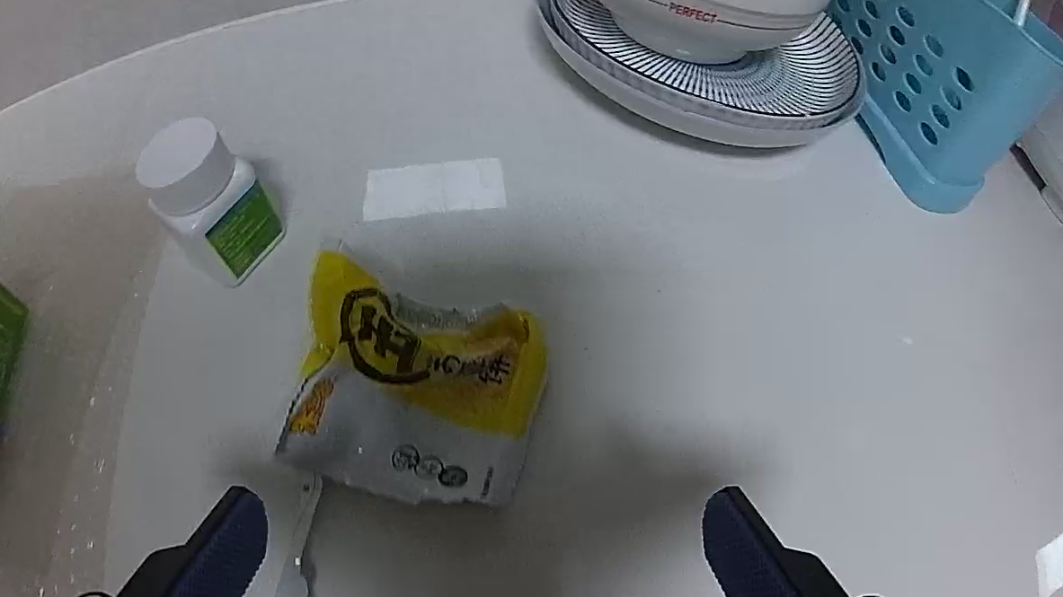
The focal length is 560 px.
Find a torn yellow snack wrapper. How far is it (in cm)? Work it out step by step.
Pixel: (419, 388)
Opposite edges: (304, 357), (534, 421)
Span in the image = sqrt((534 - 304)**2 + (421 - 357)**2) = 239 px
True span ~ 8.3 cm
Depth = focal length * true span / span in the image = 560 * 8.3 / 239 = 19.4 cm
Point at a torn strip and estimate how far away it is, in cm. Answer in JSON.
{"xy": [293, 585], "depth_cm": 17.7}
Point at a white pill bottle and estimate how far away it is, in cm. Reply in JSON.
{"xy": [212, 199], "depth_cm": 18.5}
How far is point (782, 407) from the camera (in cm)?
19.9
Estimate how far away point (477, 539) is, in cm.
18.4
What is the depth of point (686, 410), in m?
0.200
